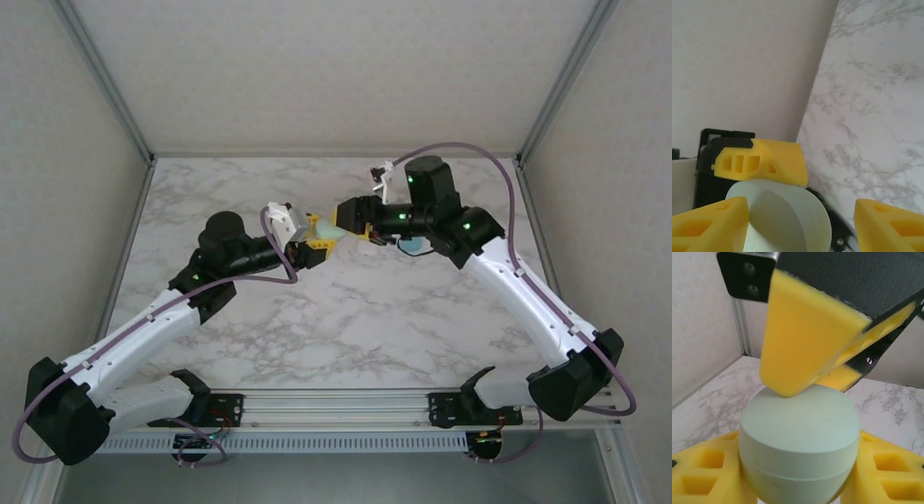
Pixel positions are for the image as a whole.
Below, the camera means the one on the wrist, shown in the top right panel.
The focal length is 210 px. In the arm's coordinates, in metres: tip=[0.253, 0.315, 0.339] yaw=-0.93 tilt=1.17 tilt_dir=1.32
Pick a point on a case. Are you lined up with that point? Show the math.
Case: pixel (784, 215)
Spot straight below the gripper: (801, 206)
Offset right in the image: about 0.004 m
Offset up in the image: about -0.004 m
Image right, in the arm's axes = (cos(yaw), sin(yaw)) = (cos(-0.93), sin(-0.93)) = (0.598, -0.802)
Image up, in the arm's axes = (-sin(yaw), cos(yaw)) = (0.802, 0.598)
Move = offset right * image right + offset up * image up = 0.004 * (0.598, -0.802) + (-0.004) * (0.802, 0.598) = (-0.001, -0.006) m
Target = tip + move = (0.253, 0.315) + (-0.001, -0.006) = (0.252, 0.309) m
Length of the move = sqrt((-0.001)^2 + (-0.006)^2) = 0.006 m
Lined up (within 0.02 m)? 0.006 < 0.02, so yes
